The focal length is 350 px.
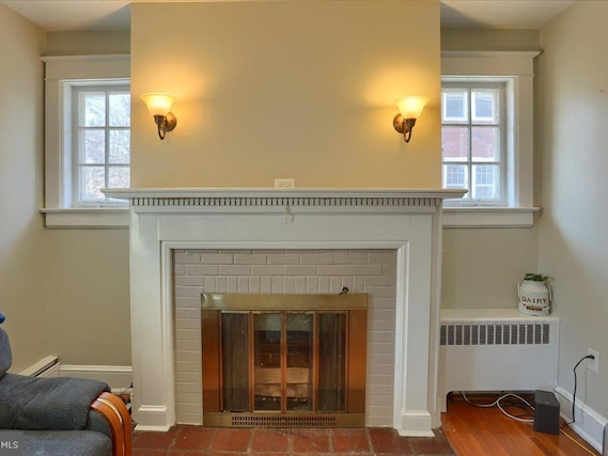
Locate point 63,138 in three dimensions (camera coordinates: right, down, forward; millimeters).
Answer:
(-1551, -578, 2195)

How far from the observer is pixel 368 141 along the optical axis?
1.94m

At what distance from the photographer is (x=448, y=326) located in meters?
2.09

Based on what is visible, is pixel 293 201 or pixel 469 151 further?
pixel 469 151

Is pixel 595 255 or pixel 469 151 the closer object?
pixel 595 255

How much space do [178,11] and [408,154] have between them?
149 centimetres

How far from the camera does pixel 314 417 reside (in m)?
1.92

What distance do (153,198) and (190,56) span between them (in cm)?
82

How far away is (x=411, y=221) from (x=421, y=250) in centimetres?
16

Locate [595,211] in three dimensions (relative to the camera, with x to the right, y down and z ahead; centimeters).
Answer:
(151, -8, 188)

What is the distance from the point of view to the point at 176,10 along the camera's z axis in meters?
1.90

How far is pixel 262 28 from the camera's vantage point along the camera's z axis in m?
1.92

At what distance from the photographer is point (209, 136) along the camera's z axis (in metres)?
1.92

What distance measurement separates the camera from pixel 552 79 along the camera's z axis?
216 centimetres

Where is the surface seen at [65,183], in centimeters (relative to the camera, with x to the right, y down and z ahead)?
(-155, -29, 221)

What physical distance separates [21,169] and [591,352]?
336 cm

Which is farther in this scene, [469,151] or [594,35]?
[469,151]

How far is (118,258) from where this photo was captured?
7.24 ft

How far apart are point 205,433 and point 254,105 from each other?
180 cm

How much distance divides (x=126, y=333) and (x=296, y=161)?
1.56 metres

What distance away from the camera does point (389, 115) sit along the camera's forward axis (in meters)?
1.94
